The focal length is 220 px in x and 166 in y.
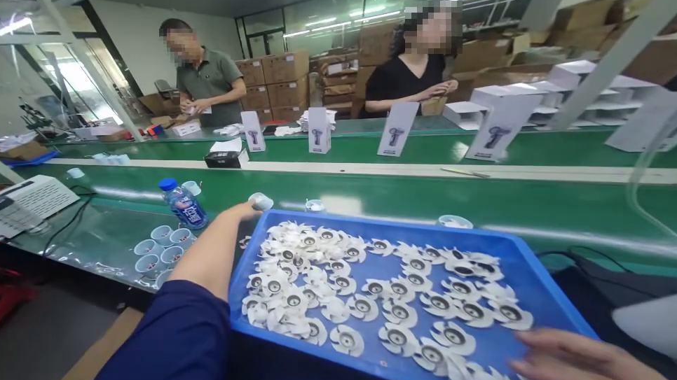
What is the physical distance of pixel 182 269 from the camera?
0.908 feet

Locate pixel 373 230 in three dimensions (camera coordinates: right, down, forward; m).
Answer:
(0.067, 0.116, 0.556)

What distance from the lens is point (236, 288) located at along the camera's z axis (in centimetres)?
38.5

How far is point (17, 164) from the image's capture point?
75.4cm

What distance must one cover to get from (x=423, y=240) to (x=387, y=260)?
9.4cm

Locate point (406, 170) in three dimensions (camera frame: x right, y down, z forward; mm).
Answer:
(204, -88, 868)

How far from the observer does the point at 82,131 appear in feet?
3.728

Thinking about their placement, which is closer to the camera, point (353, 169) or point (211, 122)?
point (353, 169)

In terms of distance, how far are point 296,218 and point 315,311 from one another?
0.745 feet

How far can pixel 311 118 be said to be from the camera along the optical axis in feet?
2.770

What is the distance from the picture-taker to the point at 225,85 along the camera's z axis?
44.93 inches

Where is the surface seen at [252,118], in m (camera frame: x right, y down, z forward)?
(-0.342, -0.403, 0.863)

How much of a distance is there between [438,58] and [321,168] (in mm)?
1174

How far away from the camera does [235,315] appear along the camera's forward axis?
378mm

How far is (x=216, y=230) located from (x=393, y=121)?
741 millimetres

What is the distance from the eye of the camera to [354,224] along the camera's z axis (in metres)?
0.548

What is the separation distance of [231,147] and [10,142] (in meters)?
1.609

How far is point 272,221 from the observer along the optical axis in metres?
0.510

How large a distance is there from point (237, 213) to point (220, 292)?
0.755ft

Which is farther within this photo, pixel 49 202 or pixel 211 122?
pixel 211 122
